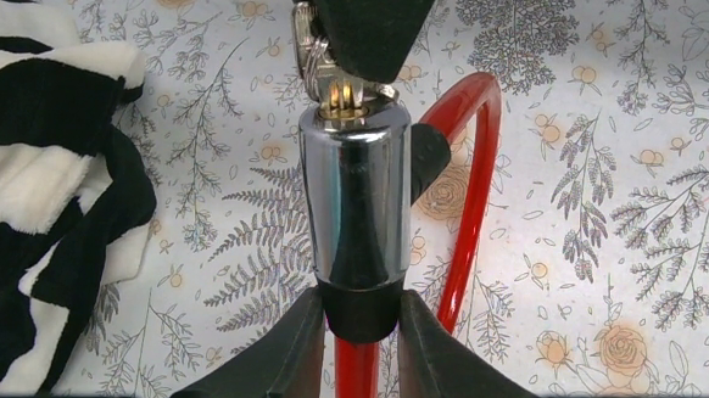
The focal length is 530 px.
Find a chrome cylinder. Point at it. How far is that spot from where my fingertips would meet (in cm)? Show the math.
Where the fingertips would meet: pixel (362, 298), depth ≈ 14.9 cm
Chrome cylinder: pixel (355, 150), depth ≈ 10.7 cm
Ahead = object depth - fingertip depth = 10.7 - 14.9 = -4.2 cm
Right of the fingertips ≈ -0.1 cm
Down from the fingertips ≈ -3.5 cm
Straight-line distance = √(ahead² + right² + down²) = √((-4.2)² + (-0.1)² + (-3.5)²) = 5.5 cm
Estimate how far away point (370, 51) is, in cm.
10.4
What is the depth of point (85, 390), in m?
0.344
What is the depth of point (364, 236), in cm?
11.8
